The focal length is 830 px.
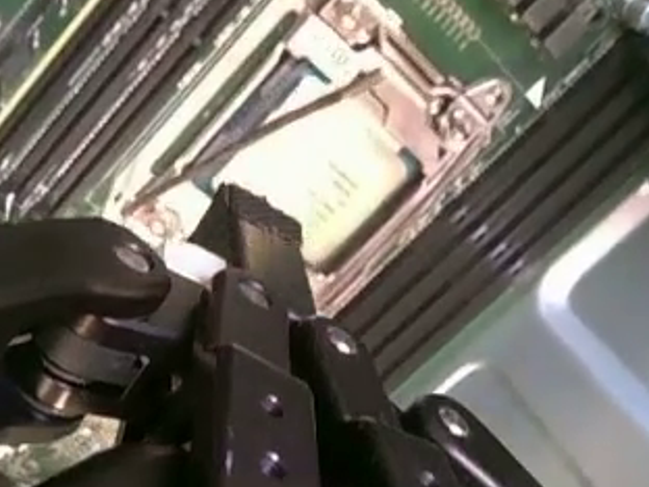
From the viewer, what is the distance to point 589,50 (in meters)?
0.23

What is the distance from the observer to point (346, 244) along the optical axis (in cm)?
23.1

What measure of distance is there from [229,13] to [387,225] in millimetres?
76

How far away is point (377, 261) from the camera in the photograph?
0.24 m

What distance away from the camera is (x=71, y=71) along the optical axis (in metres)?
0.18

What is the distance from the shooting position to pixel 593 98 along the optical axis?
0.23m

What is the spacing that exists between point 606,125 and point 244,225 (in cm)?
13.8

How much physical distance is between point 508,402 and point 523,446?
16mm

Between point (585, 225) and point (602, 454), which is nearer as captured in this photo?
point (602, 454)

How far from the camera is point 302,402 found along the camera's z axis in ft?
0.32

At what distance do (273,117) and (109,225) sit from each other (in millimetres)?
98

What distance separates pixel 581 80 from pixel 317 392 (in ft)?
0.51

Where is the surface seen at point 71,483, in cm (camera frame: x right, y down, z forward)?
(-2.4, 2.3, 7.5)

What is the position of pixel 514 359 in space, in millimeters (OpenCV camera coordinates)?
(58, 36, 262)

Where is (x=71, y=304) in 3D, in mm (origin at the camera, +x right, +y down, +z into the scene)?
(-30, 7, 96)

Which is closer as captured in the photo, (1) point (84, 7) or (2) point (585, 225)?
(1) point (84, 7)

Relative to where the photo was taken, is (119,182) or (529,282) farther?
(529,282)

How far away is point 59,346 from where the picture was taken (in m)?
0.10

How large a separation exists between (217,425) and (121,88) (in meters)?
0.13

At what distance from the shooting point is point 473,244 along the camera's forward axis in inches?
9.92

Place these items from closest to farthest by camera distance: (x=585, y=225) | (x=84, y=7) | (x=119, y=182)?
(x=84, y=7) < (x=119, y=182) < (x=585, y=225)

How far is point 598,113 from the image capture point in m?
0.24

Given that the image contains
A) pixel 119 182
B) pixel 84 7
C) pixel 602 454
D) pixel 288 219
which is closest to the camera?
pixel 288 219
